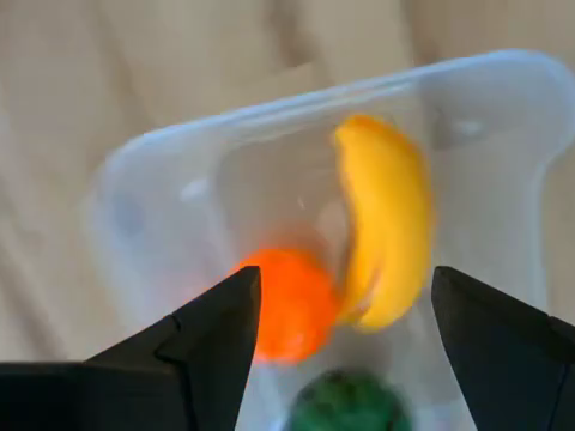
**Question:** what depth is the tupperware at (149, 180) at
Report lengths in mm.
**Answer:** About 188 millimeters.

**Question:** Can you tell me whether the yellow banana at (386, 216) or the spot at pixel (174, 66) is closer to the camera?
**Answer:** The yellow banana at (386, 216), it seems.

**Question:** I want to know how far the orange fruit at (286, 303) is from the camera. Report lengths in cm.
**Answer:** Maybe 15.4 centimeters.

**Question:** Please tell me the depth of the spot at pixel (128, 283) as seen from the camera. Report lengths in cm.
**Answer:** Approximately 20.3 centimeters.

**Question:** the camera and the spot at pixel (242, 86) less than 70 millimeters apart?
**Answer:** No

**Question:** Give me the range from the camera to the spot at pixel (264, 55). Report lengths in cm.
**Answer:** About 17.0 centimeters.

